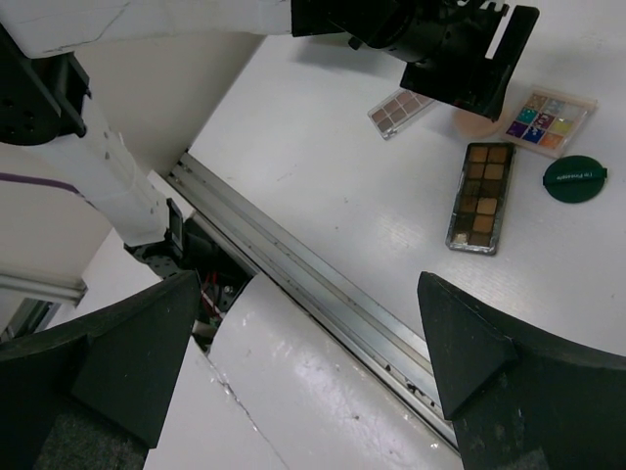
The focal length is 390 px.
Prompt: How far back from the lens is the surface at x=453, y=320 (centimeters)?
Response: 11.0 centimeters

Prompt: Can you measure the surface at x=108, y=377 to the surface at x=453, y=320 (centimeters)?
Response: 9.1 centimeters

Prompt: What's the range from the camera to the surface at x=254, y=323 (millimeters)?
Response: 524 millimeters

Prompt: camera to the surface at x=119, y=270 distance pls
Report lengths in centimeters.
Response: 73.4 centimeters

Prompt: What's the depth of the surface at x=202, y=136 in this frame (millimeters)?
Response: 755 millimeters

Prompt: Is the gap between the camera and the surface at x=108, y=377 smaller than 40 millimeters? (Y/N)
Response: N

